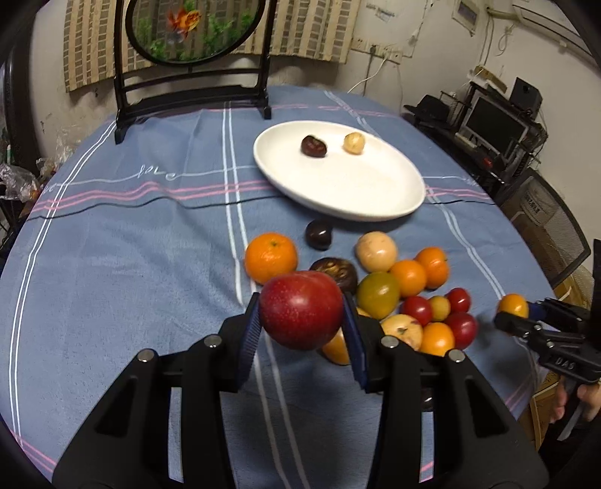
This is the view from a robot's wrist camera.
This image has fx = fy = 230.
| the dark fruit vs the red apple closest | The red apple |
| the table-the white oval plate closer to camera | The table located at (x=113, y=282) |
| the red apple - width | 1.6 inches |
